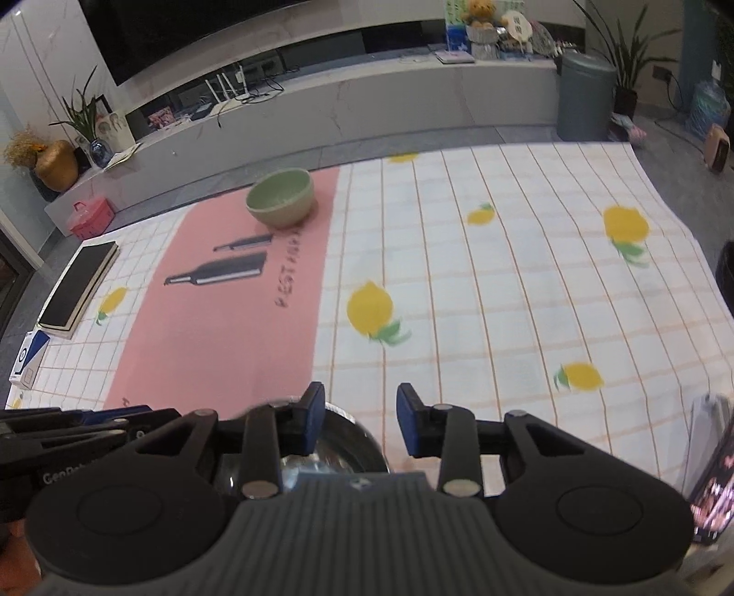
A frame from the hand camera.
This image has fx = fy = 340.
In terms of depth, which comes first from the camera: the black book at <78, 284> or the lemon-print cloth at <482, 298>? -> The lemon-print cloth.
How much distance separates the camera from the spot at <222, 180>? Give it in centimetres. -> 146.8 cm.
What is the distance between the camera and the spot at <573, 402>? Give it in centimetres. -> 24.8 cm.
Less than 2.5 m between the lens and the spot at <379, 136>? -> Yes.
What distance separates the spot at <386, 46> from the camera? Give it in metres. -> 1.262 m.
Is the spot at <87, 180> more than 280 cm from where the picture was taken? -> No.
